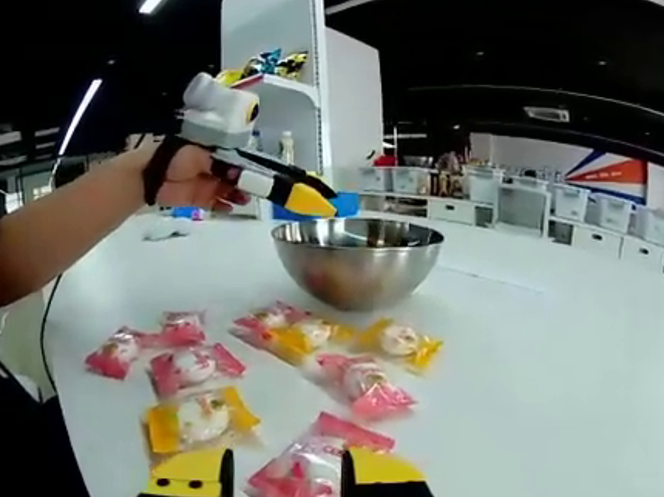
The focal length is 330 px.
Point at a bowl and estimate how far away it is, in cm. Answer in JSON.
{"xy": [352, 263], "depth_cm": 29.2}
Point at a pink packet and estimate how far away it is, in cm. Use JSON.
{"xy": [184, 369], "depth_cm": 24.3}
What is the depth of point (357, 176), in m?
2.935
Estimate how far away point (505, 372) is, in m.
0.233
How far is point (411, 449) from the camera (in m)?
0.174
